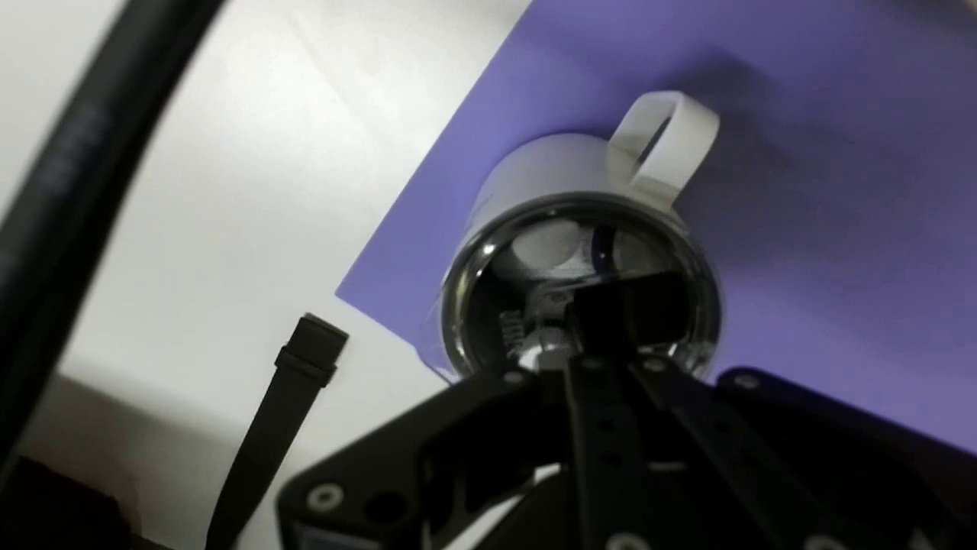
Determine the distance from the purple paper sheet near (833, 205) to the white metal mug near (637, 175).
Best guess: 13cm.
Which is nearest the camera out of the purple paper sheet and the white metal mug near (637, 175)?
The white metal mug is nearer.
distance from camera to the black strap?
About 30cm.
